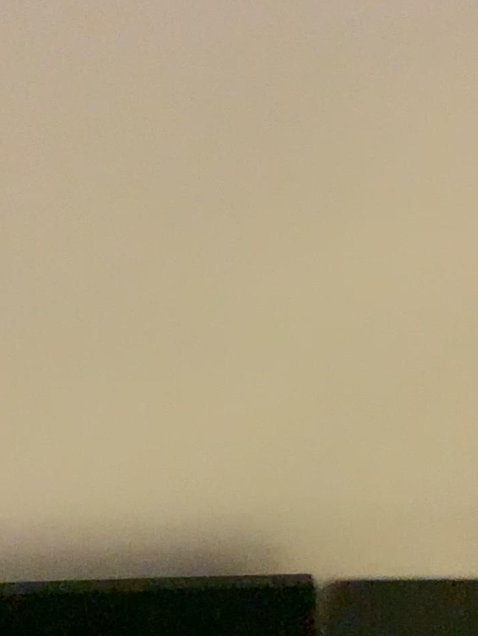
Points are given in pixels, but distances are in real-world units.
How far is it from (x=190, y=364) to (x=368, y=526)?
26cm

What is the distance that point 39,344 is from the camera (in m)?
1.07

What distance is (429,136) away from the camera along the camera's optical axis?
990 millimetres

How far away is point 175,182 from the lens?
1.01m

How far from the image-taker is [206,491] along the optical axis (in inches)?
44.2

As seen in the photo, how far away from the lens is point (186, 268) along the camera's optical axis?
1.04m

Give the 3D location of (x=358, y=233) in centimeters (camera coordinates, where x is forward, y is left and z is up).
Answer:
(102, -11, 8)

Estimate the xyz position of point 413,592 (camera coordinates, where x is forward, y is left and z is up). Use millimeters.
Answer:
(1133, -187, -294)

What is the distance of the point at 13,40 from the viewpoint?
0.98 m

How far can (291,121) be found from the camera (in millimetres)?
991

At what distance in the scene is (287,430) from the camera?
109 cm

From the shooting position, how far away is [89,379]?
1.08 meters

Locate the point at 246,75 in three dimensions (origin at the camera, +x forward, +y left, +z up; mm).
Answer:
(980, -7, 214)
